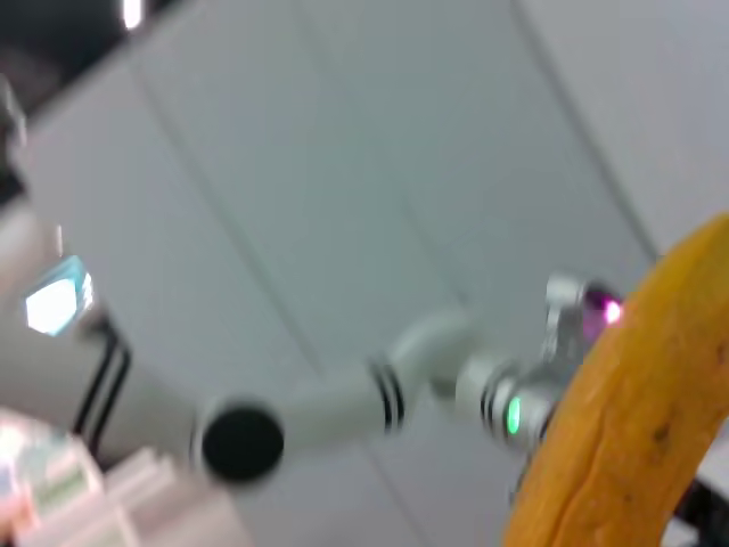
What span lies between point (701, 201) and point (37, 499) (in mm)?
2738

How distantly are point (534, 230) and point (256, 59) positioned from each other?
0.66m

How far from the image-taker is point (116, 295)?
4.978 ft

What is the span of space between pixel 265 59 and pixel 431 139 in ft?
1.22

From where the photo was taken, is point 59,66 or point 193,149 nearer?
point 193,149

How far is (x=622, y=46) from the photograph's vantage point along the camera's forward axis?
3.273 feet

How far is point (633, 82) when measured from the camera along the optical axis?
3.371ft

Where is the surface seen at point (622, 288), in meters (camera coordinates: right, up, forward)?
(0.496, -0.026, 1.375)

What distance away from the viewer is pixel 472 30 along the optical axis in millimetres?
1336

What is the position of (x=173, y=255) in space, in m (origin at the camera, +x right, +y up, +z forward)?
(-0.429, 0.043, 1.494)

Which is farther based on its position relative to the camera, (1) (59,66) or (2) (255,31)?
(1) (59,66)

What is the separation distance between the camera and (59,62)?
12.801 feet

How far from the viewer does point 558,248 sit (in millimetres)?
1381

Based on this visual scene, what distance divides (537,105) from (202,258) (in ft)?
2.49

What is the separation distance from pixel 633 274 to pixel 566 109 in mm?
348

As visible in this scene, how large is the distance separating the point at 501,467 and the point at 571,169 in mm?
636

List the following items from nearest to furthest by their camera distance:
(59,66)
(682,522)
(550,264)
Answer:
(682,522) < (550,264) < (59,66)

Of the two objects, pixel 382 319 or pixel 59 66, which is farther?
pixel 59 66

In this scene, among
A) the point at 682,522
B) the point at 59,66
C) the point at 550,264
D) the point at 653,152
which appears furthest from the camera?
the point at 59,66

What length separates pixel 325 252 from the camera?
57.34 inches

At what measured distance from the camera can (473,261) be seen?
1.41 metres

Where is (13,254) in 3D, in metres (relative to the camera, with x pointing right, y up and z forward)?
(-1.777, 0.105, 3.447)

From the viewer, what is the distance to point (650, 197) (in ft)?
4.01
